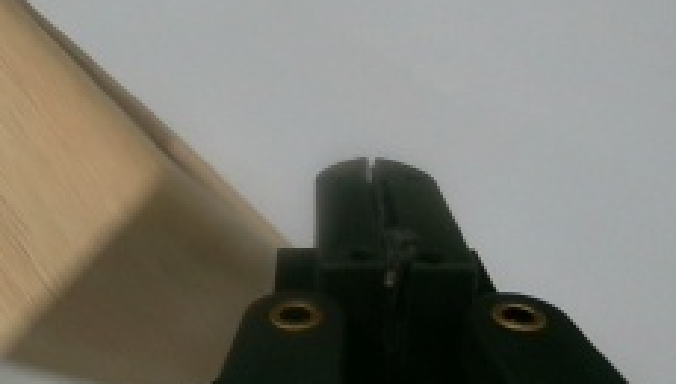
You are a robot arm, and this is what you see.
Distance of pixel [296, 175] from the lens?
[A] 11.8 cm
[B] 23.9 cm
B
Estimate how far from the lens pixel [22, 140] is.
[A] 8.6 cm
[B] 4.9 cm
A
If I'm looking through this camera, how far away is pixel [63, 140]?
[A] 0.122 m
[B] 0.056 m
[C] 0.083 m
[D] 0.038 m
C
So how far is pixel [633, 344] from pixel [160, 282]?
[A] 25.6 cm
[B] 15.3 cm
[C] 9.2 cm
B
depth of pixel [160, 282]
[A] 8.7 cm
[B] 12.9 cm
A
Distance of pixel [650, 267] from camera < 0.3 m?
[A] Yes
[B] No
A
